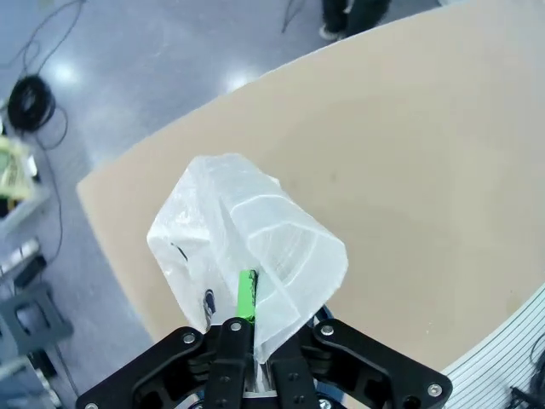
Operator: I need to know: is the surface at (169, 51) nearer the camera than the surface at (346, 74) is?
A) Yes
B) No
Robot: B) No
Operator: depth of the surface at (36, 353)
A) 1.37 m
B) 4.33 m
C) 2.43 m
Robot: A) 1.37 m
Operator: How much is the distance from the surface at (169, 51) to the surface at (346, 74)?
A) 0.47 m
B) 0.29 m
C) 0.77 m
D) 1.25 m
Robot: D) 1.25 m
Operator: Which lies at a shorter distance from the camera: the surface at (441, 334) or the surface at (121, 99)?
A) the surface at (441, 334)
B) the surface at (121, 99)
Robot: A) the surface at (441, 334)
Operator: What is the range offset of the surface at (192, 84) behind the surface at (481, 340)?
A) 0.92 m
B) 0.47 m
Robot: A) 0.92 m
